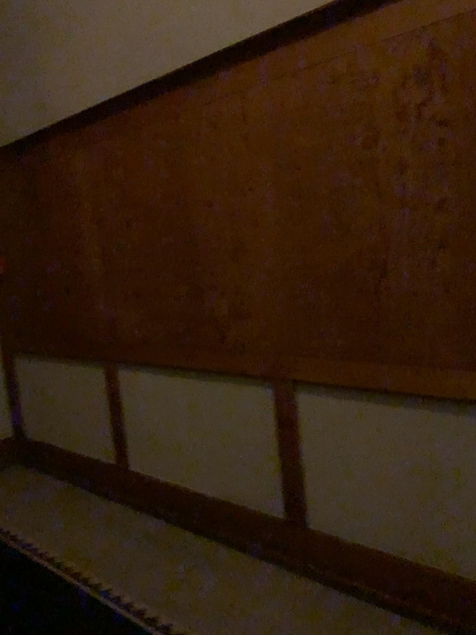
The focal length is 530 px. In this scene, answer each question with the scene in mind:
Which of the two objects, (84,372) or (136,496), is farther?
(84,372)

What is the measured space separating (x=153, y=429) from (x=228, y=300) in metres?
0.99

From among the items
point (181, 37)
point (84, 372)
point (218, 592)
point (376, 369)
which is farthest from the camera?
point (84, 372)

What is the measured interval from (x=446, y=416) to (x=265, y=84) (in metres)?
1.43

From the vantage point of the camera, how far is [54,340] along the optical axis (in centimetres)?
351

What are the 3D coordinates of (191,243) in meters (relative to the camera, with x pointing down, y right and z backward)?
(-0.32, -0.22, -2.52)

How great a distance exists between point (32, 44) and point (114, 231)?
4.41ft

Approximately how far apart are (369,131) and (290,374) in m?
1.01

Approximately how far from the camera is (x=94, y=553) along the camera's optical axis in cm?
265

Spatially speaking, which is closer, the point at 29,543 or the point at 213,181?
the point at 213,181

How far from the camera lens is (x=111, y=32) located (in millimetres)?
2719

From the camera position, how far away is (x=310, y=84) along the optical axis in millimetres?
1977

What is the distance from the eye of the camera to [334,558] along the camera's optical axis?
2.22m

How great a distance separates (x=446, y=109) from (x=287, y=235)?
0.73 metres

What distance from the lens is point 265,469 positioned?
2453mm

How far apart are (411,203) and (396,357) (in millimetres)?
542

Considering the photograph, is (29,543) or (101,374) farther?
(101,374)

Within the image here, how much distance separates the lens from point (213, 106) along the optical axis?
2.31 meters

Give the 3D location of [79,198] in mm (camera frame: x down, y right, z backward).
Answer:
(-644, -906, -3057)

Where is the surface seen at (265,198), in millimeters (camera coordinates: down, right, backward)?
(-462, 117, -2193)

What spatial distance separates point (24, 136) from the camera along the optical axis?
340cm

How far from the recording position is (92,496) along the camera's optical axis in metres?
3.33

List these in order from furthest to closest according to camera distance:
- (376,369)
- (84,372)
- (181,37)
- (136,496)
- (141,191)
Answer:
1. (84,372)
2. (136,496)
3. (141,191)
4. (181,37)
5. (376,369)
